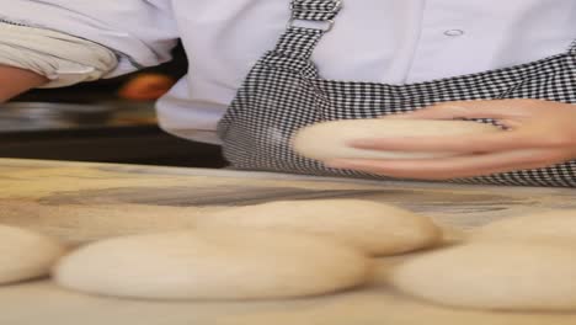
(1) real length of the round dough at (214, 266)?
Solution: 190 mm
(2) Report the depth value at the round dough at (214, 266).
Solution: 806 mm
